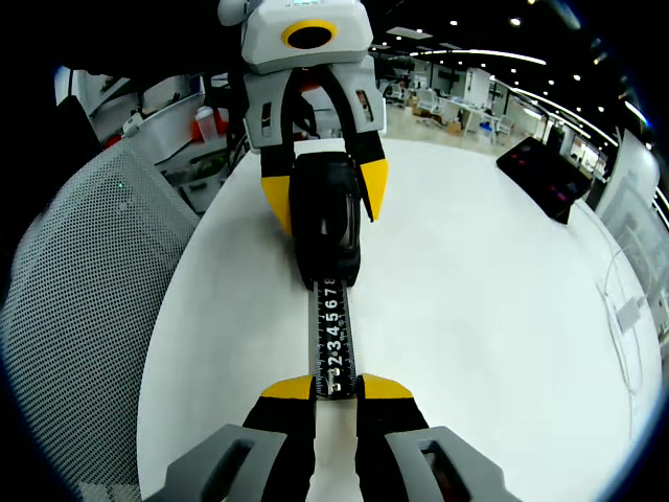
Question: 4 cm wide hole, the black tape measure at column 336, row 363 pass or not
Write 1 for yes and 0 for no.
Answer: 1

